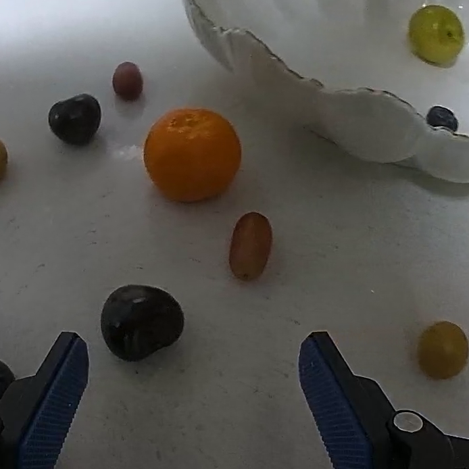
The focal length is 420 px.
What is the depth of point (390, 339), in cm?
15.4
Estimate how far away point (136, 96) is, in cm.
24.6
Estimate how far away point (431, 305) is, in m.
0.163
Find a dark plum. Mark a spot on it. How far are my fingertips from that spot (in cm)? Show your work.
Where the fingertips would meet: pixel (196, 340), depth ≈ 12.9 cm
Dark plum: pixel (141, 322), depth ≈ 13.8 cm
Forward = object depth − fingertip depth = 13.8 − 12.9 = 0.9 cm
Right of the fingertips ≈ -1.9 cm
Down from the fingertips ≈ -0.4 cm
Straight-line distance = √(forward² + right² + down²) = √(0.9² + (-1.9)² + (-0.4)²) = 2.1 cm
